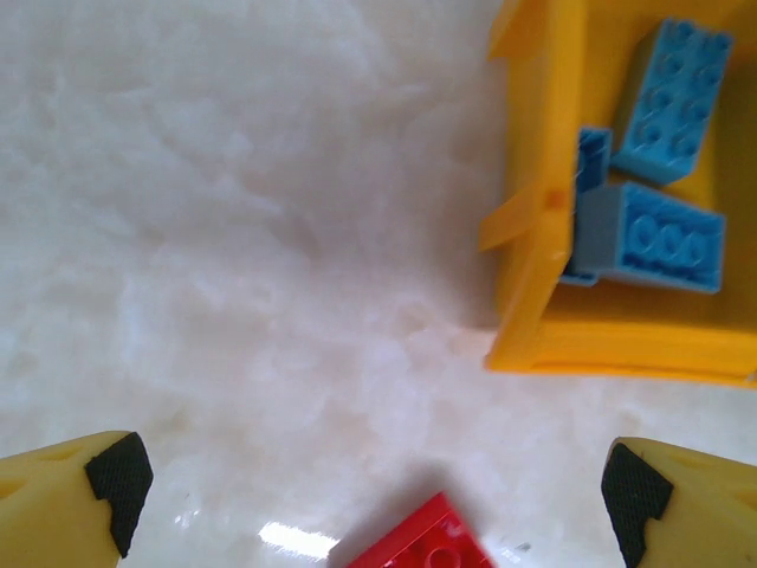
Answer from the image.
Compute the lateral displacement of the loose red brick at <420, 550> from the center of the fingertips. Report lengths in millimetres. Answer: 19 millimeters to the right
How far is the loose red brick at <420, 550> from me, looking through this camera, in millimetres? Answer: 184 millimeters
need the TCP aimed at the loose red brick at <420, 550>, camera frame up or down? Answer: down
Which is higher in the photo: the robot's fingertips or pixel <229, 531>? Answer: the robot's fingertips
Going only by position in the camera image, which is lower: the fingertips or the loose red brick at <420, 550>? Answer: the loose red brick at <420, 550>
